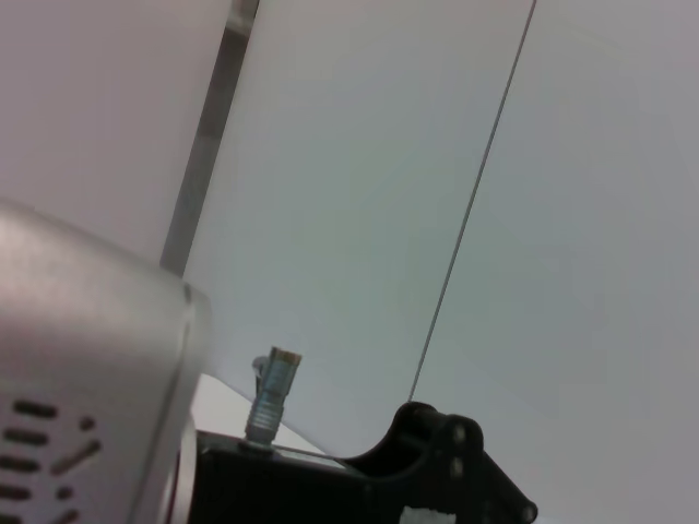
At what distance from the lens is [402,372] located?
0.648 meters

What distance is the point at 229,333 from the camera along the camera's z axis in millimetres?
879

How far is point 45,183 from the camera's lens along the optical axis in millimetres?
801

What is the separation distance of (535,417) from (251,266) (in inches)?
17.54

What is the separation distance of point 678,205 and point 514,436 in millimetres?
222

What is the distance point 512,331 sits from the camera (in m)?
0.566

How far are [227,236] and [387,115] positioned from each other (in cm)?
31.9

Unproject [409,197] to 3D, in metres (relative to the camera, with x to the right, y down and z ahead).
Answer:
(0.053, -0.068, 0.672)

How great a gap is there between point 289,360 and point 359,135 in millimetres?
608

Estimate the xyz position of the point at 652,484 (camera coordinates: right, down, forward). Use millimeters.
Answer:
(206, 154, 466)

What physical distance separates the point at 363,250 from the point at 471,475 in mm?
525

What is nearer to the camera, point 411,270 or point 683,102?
point 683,102

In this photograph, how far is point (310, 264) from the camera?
77.4 centimetres

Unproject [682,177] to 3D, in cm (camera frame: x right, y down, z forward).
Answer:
(23.4, -6.2, 48.1)

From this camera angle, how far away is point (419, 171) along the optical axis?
0.666 meters

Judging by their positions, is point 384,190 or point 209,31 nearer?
point 384,190

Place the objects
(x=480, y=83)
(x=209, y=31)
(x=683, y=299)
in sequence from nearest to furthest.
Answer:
(x=683, y=299), (x=480, y=83), (x=209, y=31)

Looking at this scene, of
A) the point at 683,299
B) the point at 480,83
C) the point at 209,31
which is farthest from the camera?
the point at 209,31

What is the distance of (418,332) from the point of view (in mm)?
639

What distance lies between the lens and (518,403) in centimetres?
55.3

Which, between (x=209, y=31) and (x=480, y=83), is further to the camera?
(x=209, y=31)

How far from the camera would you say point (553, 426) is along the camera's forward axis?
528mm

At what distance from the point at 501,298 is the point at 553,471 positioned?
146 millimetres
